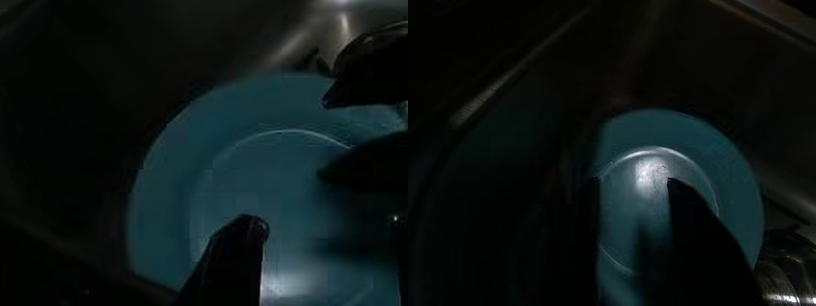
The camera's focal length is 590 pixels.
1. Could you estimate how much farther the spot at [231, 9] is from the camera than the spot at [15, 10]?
0.140m
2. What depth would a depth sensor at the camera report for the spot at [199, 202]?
0.226m
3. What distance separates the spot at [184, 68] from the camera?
0.499m
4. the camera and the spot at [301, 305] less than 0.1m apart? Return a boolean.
false
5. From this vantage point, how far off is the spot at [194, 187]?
0.229m
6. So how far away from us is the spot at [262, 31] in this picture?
0.565m
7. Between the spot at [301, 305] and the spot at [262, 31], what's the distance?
0.399m
